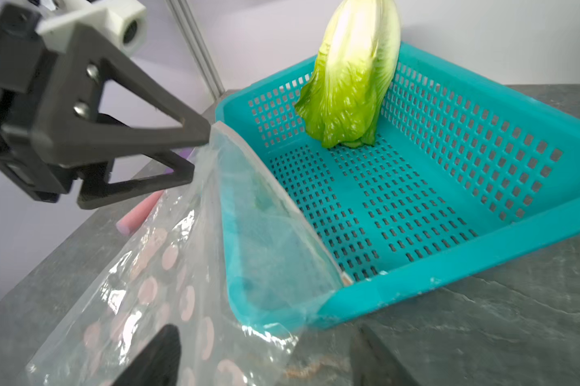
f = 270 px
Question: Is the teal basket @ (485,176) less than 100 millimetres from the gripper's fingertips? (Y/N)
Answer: N

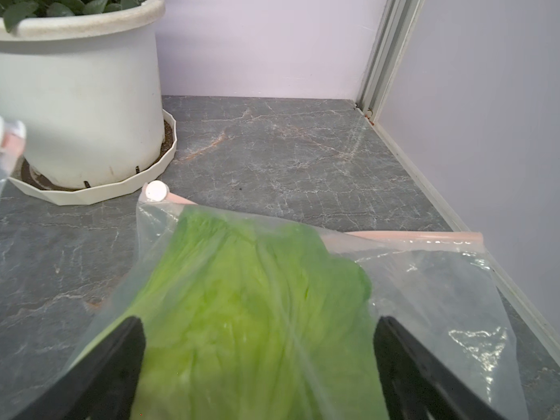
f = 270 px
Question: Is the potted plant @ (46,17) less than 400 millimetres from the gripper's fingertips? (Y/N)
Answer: Y

